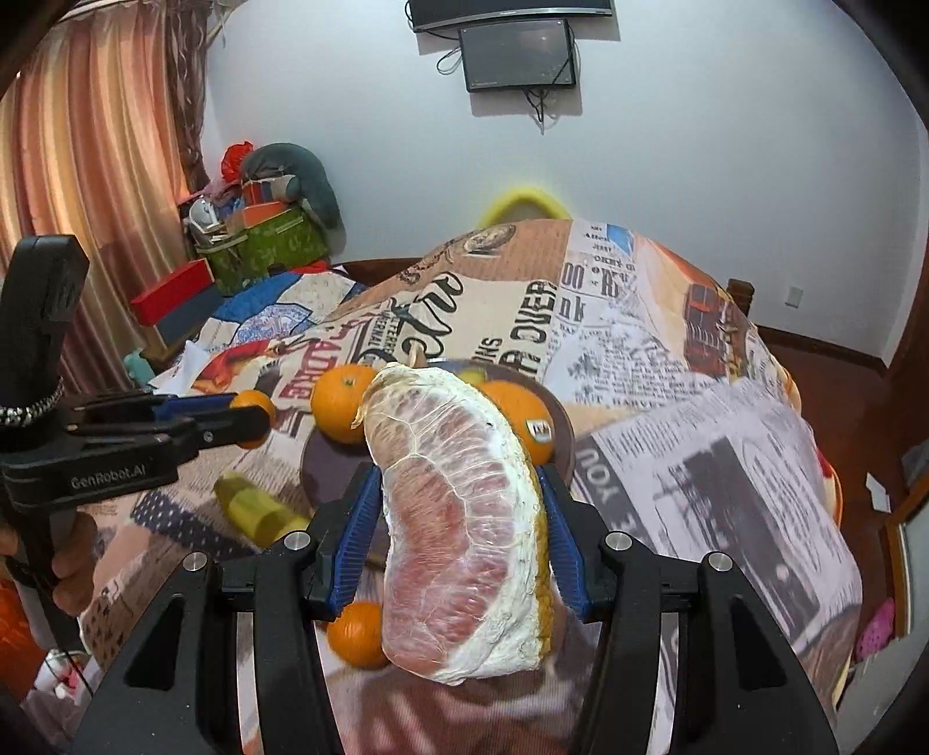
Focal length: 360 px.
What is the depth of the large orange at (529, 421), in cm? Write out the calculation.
Physical size ≈ 5.6 cm
Endpoints: (499, 380), (553, 453)
Size in pixels = √((553 − 499)² + (453 − 380)²) = 91 px
Depth = focal length × physical size ÷ size in pixels = 360 × 5.6 ÷ 91 = 22.2 cm
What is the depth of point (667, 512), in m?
0.191
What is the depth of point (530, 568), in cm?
8.7
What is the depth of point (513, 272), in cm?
48.2
